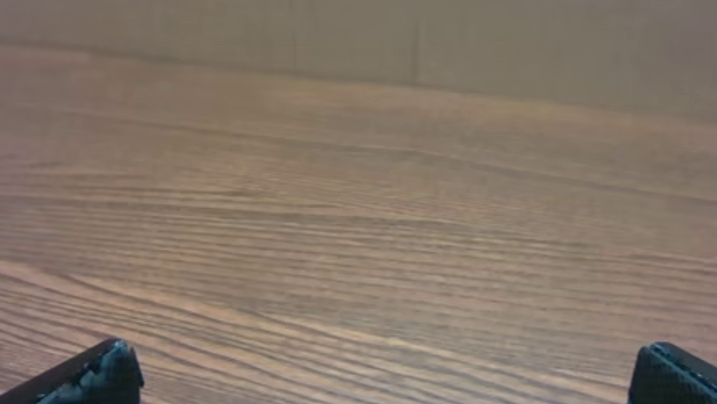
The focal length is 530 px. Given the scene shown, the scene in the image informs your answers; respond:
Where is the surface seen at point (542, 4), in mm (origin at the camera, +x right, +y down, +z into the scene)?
(192, -206, 533)

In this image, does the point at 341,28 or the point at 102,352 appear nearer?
the point at 102,352

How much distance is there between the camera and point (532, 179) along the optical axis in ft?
1.507

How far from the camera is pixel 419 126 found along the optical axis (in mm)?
540

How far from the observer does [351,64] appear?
0.631 metres

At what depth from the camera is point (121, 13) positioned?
67.8cm

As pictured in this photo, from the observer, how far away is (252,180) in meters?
0.461

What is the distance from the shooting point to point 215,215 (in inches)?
16.58

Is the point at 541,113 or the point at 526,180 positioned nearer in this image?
the point at 526,180

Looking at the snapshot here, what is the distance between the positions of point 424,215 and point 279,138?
181mm

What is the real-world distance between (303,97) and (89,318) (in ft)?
1.124

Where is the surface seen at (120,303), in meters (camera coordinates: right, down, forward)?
(-0.150, 0.064, 0.346)

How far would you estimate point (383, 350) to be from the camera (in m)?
0.311

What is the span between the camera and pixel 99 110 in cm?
57.4

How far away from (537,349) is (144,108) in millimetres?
468

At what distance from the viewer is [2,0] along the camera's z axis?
28.28 inches

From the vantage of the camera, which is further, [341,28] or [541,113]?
[341,28]

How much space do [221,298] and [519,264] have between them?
0.664 feet

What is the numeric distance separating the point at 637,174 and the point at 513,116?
5.71 inches

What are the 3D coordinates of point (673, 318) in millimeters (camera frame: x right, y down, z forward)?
(199, 73, 327)

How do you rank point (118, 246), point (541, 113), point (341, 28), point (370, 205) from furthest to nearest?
point (341, 28)
point (541, 113)
point (370, 205)
point (118, 246)

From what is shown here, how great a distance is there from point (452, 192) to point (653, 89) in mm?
285

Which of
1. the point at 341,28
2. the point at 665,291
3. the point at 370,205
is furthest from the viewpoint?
the point at 341,28
